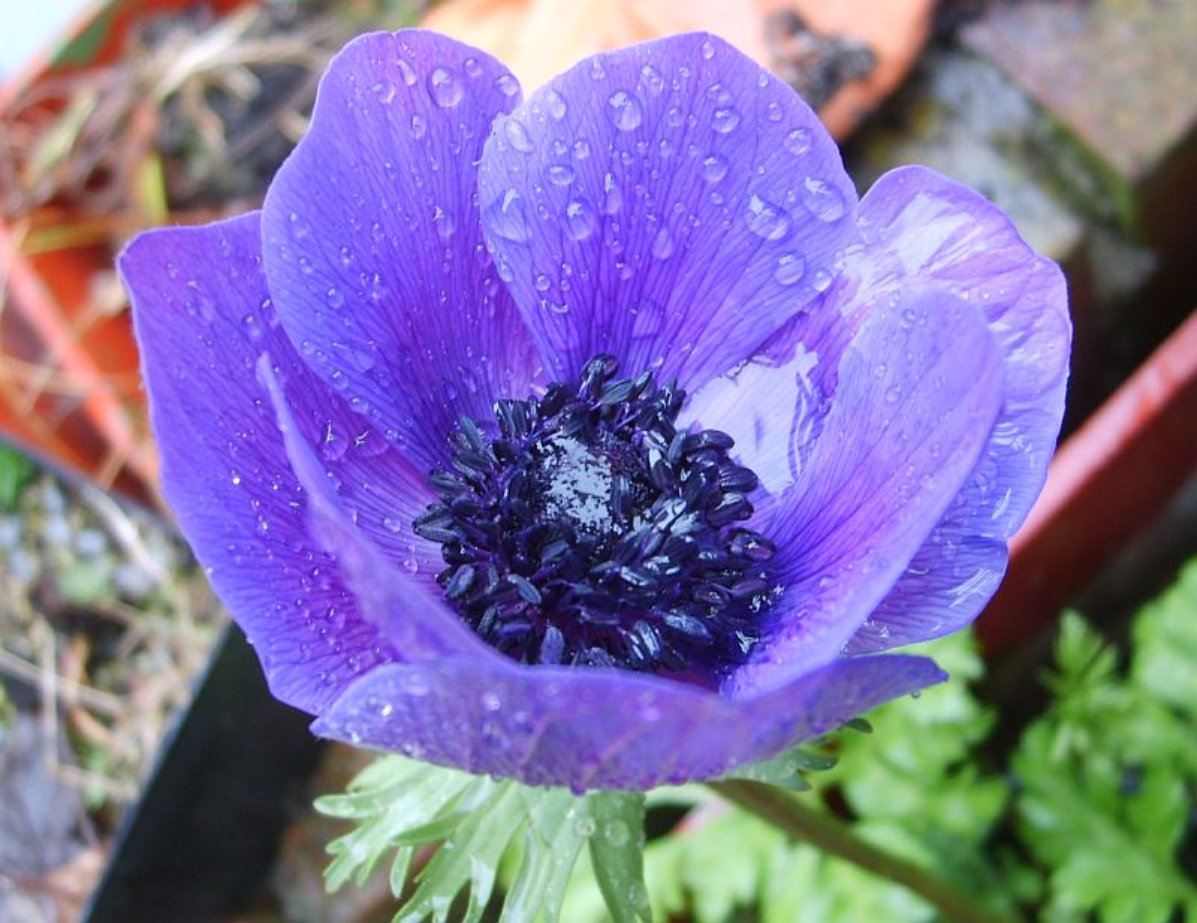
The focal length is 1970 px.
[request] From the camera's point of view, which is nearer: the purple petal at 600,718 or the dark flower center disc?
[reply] purple petal
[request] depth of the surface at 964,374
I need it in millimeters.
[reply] 115
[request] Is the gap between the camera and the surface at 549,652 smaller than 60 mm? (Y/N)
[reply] N
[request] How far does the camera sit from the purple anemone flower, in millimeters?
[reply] 141
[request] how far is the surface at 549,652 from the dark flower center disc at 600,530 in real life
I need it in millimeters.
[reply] 12
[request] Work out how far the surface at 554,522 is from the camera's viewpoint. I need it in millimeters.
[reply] 135
